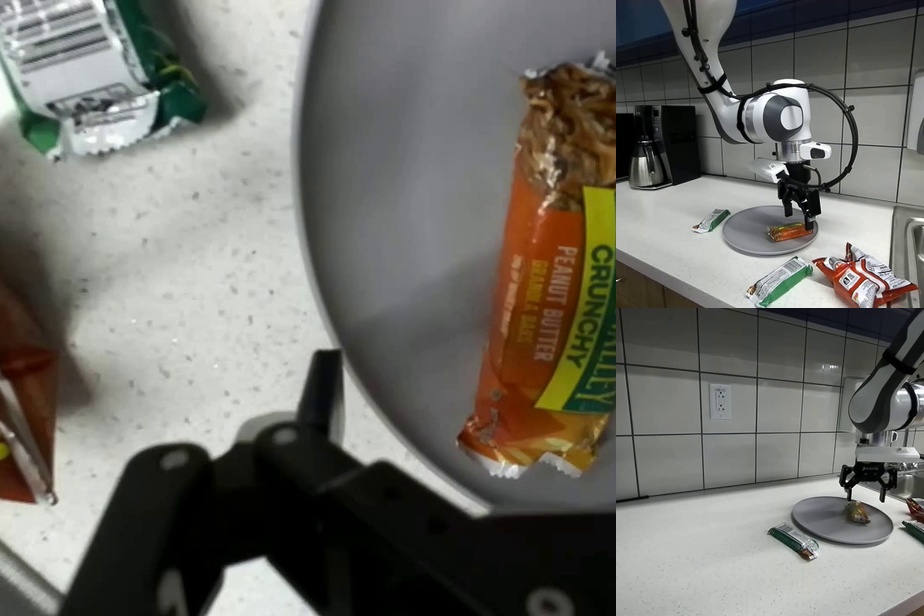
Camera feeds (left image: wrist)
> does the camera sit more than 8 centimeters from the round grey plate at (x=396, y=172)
Yes.
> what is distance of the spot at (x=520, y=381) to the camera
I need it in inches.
Approx. 6.8 inches.
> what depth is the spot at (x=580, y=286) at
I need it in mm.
Approx. 158 millimeters.
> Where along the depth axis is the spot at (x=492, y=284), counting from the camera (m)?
Approx. 0.188 meters.
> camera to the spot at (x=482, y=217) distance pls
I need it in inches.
Approx. 7.1 inches.
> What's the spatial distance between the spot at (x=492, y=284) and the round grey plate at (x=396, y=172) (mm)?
Approx. 46 millimeters.
